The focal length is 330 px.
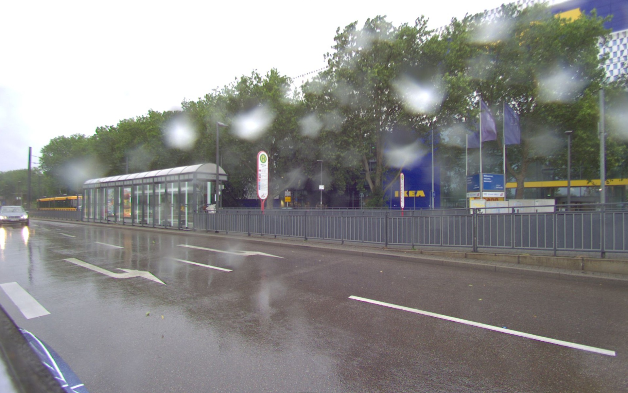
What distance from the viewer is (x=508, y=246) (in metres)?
6.77

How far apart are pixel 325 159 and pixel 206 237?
27.5 m

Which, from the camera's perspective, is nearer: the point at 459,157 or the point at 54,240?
the point at 54,240

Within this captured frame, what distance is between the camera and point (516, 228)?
671cm

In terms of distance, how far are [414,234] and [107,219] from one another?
70.1ft

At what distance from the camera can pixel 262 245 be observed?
425 inches

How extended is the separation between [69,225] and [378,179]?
2829cm

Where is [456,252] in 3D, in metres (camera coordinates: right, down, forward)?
(3.31, 1.24, 7.31)

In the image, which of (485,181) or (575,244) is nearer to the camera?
(575,244)

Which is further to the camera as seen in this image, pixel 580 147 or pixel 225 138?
pixel 225 138

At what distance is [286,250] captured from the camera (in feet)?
32.6

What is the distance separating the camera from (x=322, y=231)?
9.94m

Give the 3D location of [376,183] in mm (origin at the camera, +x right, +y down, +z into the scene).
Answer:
(7444, -1226, 36188)

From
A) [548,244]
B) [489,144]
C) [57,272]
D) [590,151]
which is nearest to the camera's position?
[548,244]

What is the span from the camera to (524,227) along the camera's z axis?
6572 millimetres

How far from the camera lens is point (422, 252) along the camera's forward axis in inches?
304

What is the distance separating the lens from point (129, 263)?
19294mm

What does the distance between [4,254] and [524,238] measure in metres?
13.9

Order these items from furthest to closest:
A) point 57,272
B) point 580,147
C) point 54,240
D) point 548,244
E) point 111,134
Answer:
1. point 111,134
2. point 580,147
3. point 54,240
4. point 57,272
5. point 548,244

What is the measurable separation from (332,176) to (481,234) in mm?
38225

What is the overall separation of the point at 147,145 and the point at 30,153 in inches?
651

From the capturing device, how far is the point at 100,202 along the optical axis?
26505 millimetres

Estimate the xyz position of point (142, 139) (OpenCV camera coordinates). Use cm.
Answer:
(-2966, -965, 5816)
